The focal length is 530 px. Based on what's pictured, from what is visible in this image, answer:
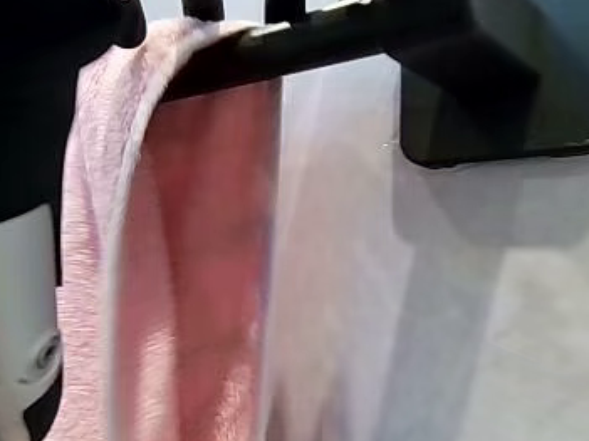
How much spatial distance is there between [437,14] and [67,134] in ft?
0.375

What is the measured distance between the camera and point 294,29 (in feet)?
0.523

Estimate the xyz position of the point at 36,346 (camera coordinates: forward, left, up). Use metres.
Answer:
(0.069, 0.035, -0.017)

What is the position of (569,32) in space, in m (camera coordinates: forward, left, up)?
(0.207, -0.100, 0.069)

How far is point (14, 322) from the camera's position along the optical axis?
0.210ft

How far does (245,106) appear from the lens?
170 millimetres

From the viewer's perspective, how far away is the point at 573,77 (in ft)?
0.671

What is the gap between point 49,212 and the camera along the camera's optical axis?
0.062 m

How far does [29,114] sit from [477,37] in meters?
0.134

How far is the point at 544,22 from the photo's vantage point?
0.690ft

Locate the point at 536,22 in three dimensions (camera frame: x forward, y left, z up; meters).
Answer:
(0.203, -0.087, 0.072)

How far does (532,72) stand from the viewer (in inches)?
8.07

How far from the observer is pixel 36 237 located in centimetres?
6.1

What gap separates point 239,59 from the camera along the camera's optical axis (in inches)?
6.29

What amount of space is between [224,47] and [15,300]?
115mm
